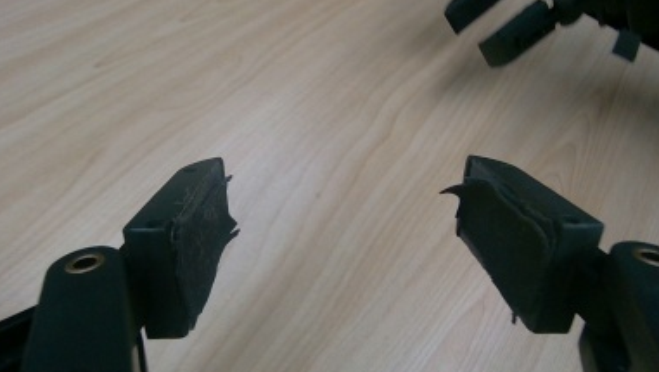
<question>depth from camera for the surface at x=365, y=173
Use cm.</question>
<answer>About 25.0 cm</answer>
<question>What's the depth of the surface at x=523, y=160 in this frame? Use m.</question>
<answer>About 0.280 m</answer>
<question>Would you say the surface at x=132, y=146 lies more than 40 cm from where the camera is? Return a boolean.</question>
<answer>False</answer>
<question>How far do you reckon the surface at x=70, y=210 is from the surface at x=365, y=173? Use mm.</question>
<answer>About 177 mm</answer>
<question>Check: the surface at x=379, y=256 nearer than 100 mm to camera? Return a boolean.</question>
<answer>False</answer>
